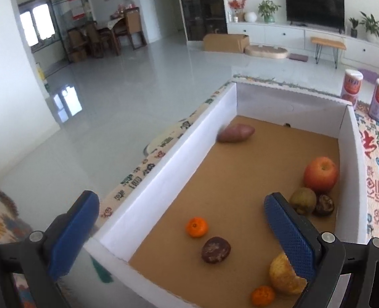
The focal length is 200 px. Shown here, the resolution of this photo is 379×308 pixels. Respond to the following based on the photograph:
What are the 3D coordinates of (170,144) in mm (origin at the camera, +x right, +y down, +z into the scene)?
(-44, -21, 476)

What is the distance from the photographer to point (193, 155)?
1.215 feet

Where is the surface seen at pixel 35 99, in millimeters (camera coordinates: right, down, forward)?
(-1320, -440, 1340)

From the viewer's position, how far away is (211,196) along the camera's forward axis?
0.349m

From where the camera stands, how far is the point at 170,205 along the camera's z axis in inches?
13.55

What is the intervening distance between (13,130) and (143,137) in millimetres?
1145

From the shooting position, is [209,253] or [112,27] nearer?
[209,253]

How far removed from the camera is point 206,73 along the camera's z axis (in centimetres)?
211.8

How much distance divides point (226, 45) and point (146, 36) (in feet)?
6.745

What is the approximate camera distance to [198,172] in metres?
0.394

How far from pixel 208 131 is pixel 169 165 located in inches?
5.14

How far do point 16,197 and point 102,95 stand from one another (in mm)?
1453

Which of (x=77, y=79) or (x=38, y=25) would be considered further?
(x=38, y=25)

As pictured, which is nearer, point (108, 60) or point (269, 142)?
point (269, 142)

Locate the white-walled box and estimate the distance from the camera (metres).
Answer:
[151, 181], 0.271 metres

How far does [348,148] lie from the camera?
0.980 feet

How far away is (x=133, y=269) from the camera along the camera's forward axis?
17.5 centimetres

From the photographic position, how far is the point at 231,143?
0.440 meters
